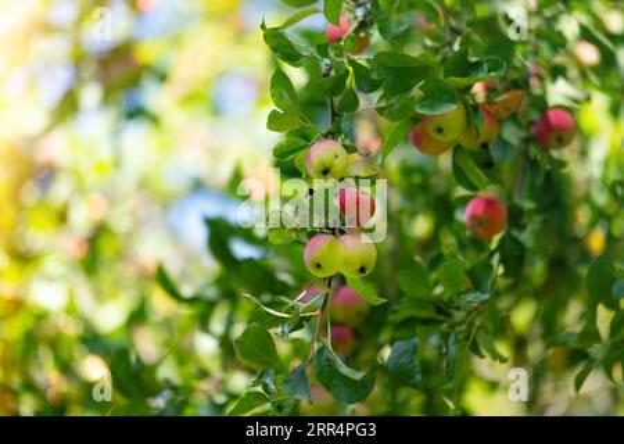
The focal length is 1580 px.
open gripper how much for the green leaf at (401, 71)? (Unit: m) Answer in a sentence. Answer: I'd put it at 0.04 meters.
open gripper how much for the small unripe apple at (486, 217)? (Unit: m) Answer in a sentence. Answer: I'd put it at 0.05 meters.
How long is the green leaf at (401, 71), measured along its longest visible side? (Unit: m) Tell me briefly. Answer: Best guess, 0.06 meters.
Please estimate the real-world length of the green apple at (445, 124), taking its longest visible dimension. (Unit: m) Tell me briefly. Answer: 0.05 meters.
Give me the range from the camera to the green apple at (445, 124). (Unit: m) Tell me briefly. Answer: Somewhere near 1.74 meters.
